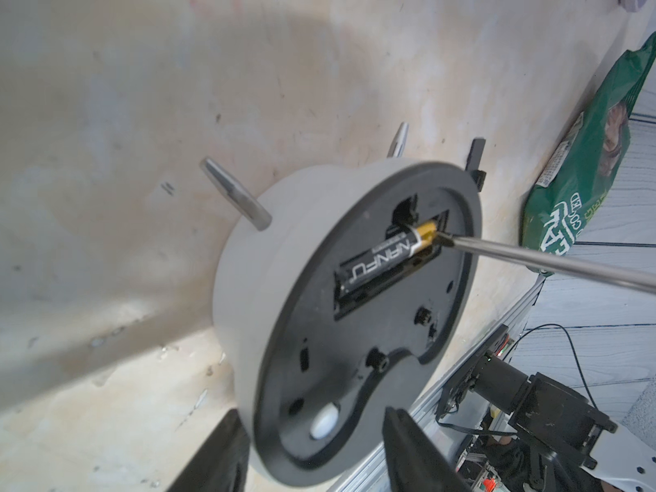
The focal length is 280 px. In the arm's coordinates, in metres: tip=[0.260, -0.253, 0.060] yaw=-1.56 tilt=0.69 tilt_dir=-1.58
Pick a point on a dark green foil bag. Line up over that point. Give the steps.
Dark green foil bag: pixel (569, 192)
Where the gripper would land: (309, 415)
Gap right in the image ≈ 0.368 m
Gap up in the image ≈ 0.011 m
Image right, in the arm's axes = (cos(yaw), sin(yaw)) = (cos(-1.56), sin(-1.56)) = (0.011, -1.000)
Image up, in the arm's axes = (-sin(yaw), cos(yaw)) = (1.000, 0.011)
Move = gap right × image right + gap up × image up = 0.368 × (0.011, -1.000) + 0.011 × (1.000, 0.011) = (0.015, -0.368) m
New position = tip + move = (0.260, -0.253) + (0.015, -0.368) = (0.275, -0.621) m
Length of the move = √(0.015² + (-0.368)²) = 0.368 m
Already lined up (within 0.02 m)? 0.368 ≥ 0.02, so no
